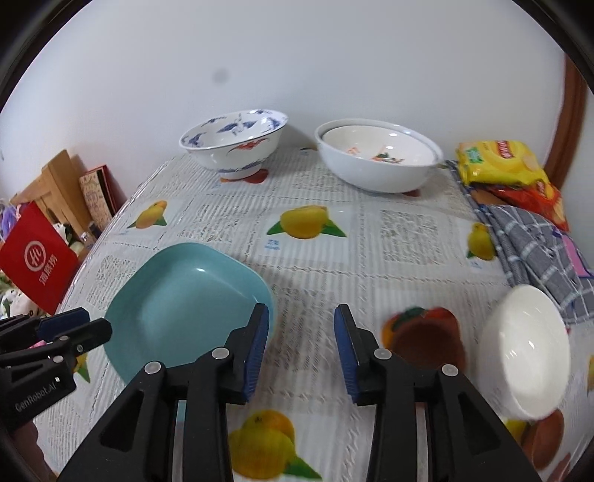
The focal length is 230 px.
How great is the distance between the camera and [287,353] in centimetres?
17.3

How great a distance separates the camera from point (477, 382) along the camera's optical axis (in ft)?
0.445

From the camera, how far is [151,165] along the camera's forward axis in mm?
482

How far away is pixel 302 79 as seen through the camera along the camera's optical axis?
33.0 centimetres

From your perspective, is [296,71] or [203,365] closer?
[203,365]

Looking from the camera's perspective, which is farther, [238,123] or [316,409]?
[238,123]

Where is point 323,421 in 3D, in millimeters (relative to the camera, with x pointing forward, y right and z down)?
(135, 16, 125)

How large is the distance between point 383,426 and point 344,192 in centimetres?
29.8

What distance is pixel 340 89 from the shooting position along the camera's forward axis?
33.7cm

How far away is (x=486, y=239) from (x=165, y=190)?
0.516 m

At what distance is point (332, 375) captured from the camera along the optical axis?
16.0cm

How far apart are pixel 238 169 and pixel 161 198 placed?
0.486ft

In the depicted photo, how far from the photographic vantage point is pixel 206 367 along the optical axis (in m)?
0.066

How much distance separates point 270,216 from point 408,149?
0.869 ft

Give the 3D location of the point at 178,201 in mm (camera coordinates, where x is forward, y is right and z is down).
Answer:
(318, -194, -81)

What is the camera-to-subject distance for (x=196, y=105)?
373 millimetres

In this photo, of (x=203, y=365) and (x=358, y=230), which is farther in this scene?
(x=358, y=230)
